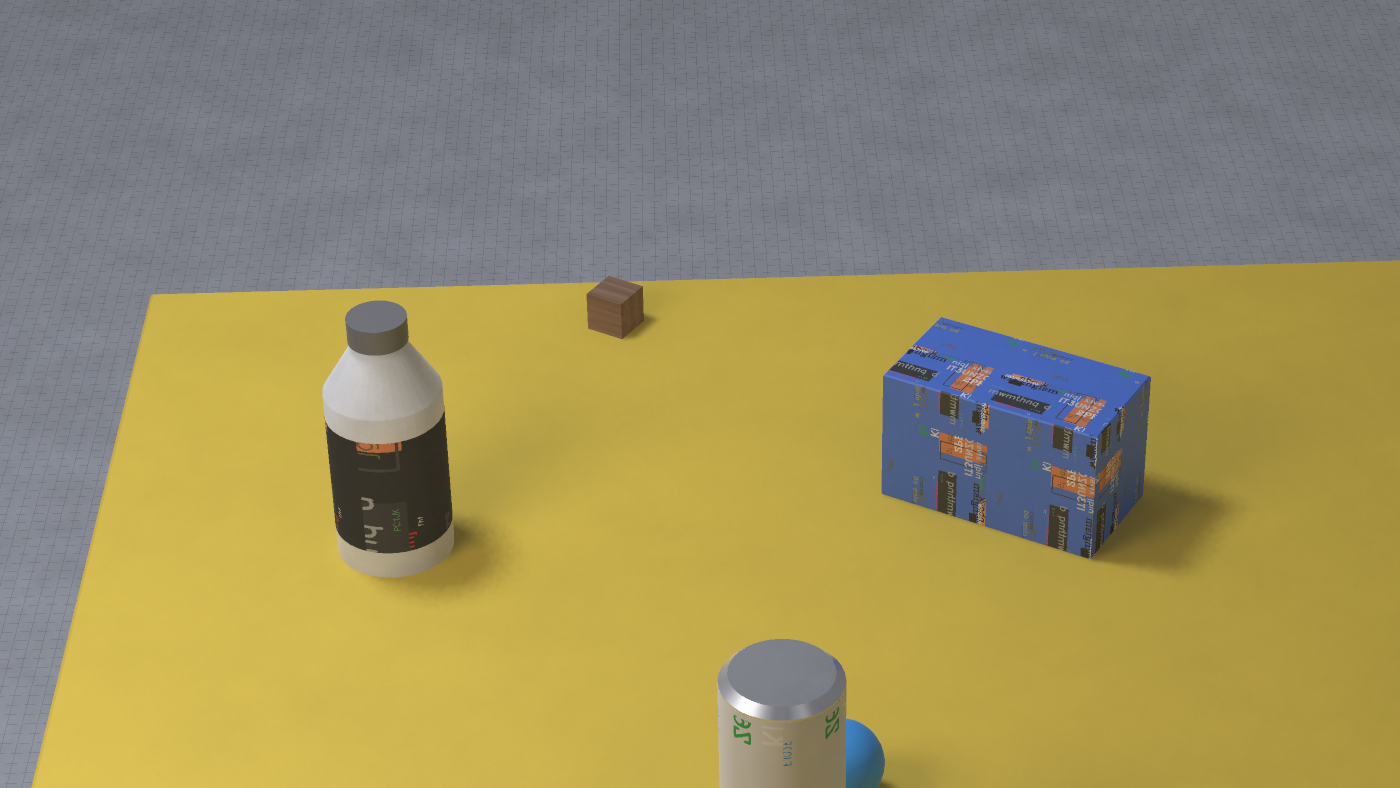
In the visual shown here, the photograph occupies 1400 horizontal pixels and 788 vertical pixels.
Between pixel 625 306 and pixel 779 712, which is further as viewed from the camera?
pixel 625 306

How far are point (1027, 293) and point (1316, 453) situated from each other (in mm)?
216

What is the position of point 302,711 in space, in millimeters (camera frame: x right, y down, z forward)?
(-188, 150, 1496)

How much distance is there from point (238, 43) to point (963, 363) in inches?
79.55

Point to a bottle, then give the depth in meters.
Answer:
[387,448], 1.542 meters

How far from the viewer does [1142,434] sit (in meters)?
1.603

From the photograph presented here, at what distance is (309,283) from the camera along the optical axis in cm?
304.9

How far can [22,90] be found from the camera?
11.151 ft

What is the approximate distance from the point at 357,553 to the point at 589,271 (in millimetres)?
1489

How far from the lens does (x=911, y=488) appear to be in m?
1.624

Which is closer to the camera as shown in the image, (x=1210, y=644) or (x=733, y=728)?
(x=733, y=728)

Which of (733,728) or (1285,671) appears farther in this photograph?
(1285,671)

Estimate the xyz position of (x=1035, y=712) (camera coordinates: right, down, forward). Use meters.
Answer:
(0.158, 0.150, 1.485)

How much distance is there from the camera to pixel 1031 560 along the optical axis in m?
1.586

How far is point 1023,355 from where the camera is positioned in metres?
1.608

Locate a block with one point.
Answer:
(615, 307)

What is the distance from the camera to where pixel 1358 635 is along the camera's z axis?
1.529 m

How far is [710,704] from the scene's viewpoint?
1.495 m

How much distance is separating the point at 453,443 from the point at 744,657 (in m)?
0.414
